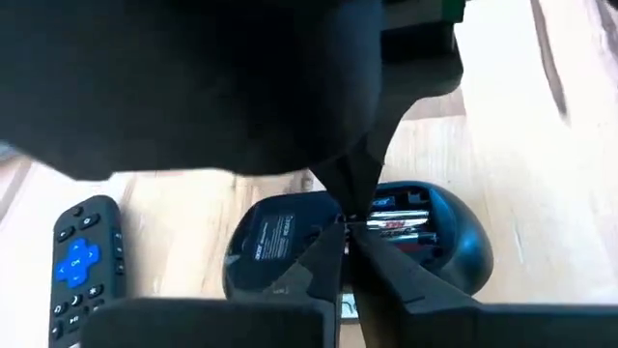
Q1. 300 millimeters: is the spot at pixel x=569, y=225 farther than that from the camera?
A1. Nope

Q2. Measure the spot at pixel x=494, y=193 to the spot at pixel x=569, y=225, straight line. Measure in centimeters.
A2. Estimated: 3.2 centimeters.

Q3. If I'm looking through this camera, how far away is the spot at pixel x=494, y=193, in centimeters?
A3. The camera is 15.2 centimeters from the spot at pixel x=494, y=193.

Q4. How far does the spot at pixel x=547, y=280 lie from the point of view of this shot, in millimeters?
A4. Depth: 131 millimeters.

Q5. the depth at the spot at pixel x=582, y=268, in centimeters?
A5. Around 13.0 centimeters.

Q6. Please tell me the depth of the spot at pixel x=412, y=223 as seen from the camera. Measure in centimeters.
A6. It's roughly 12.1 centimeters from the lens.

